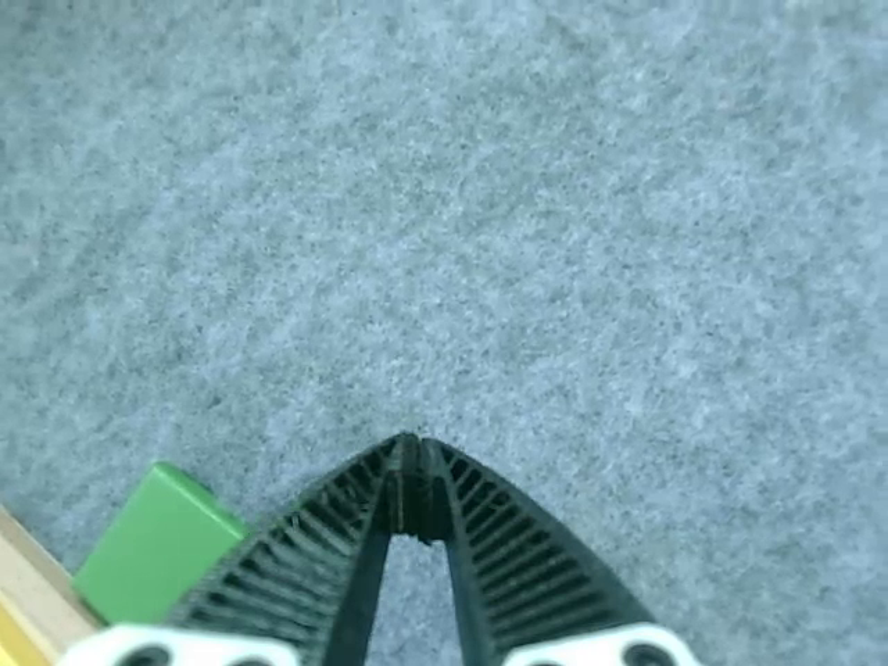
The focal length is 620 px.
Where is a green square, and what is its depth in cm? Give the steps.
Location: (154, 545)
Endpoints: (91, 608), (208, 491)
Apparent span = √((208 − 91)² + (608 − 491)²) = 165 px
Actual span ≈ 3.8 cm
Depth = focal length × actual span ÷ apparent span = 620 × 3.8 ÷ 165 = 14.3 cm
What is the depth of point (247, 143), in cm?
18.4
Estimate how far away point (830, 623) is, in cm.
12.6
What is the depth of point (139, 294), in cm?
17.8
